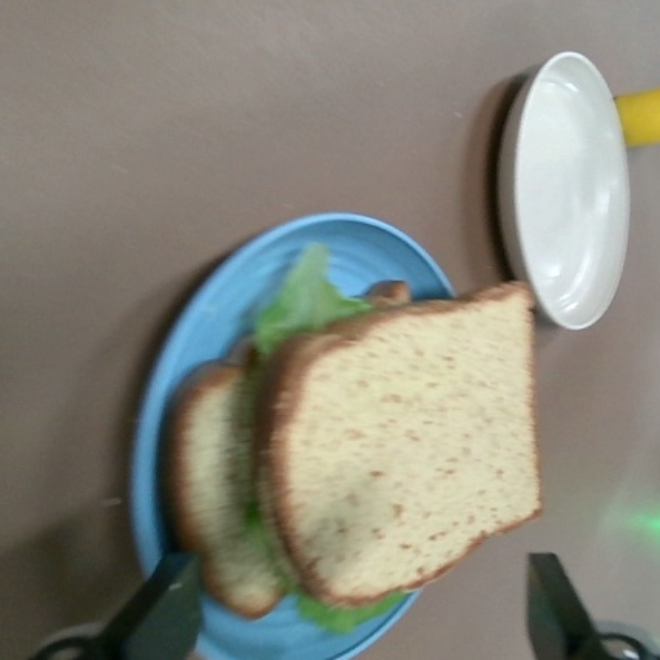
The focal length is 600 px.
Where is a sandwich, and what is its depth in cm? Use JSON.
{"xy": [344, 463], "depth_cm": 22.0}
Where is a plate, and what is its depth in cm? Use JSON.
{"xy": [272, 648], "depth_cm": 25.4}
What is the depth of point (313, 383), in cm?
21.5
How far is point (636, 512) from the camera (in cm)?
68.9
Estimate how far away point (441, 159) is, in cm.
36.2
